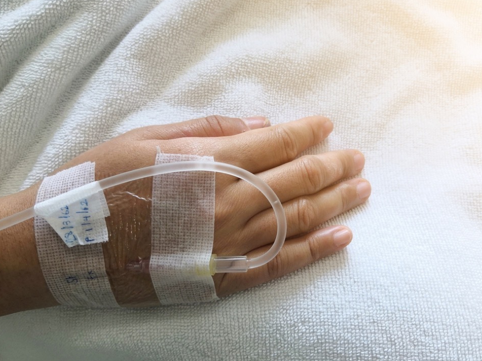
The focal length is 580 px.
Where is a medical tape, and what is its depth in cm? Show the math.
Position in the image: (183, 234)
Opposite edges: (182, 302), (183, 155)
Size in the image = √((183 - 182)² + (302 - 155)²) = 147 px
Physical size ≈ 8.2 cm
Depth = focal length × physical size / size in the image = 580 × 8.2 / 147 = 32.4 cm
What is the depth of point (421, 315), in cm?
32.0
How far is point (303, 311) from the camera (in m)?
0.323
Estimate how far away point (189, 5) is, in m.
0.386
